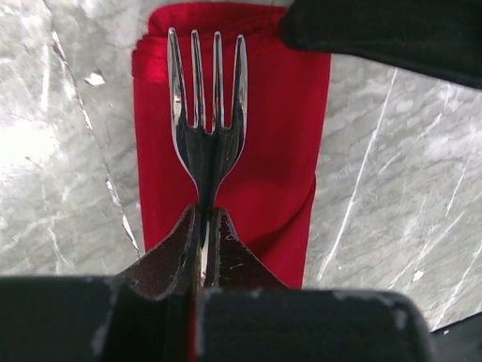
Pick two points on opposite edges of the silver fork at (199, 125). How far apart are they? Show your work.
Physical size ~ 2.7 cm
Edges: (172, 125), (246, 125)
Size in the image = 246 - 172 = 74 px
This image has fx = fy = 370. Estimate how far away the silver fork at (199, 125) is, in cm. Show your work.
Distance = focal length * physical size / size in the image = 370 * 2.7 / 74 = 13.5 cm
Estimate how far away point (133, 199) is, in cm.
17.2
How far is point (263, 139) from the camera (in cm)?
17.1
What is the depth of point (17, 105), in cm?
14.1
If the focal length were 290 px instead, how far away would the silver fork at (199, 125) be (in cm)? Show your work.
Distance = focal length * physical size / size in the image = 290 * 2.7 / 74 = 10.6 cm
